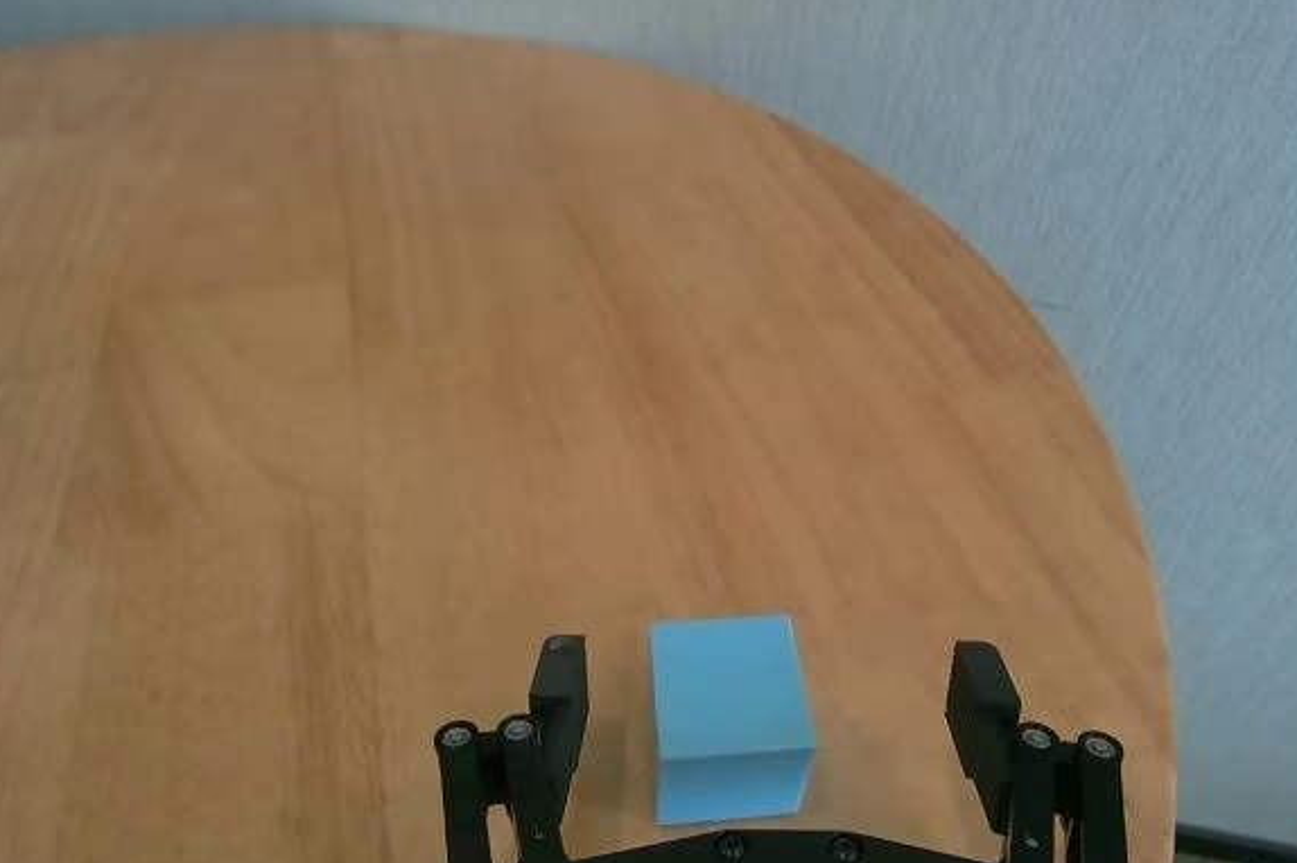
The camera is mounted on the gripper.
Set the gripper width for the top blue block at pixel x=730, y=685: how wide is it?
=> 2.9 centimetres.
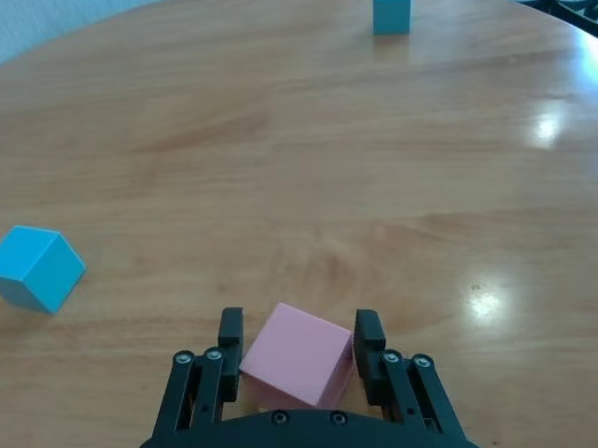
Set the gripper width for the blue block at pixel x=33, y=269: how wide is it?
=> 4.2 centimetres.
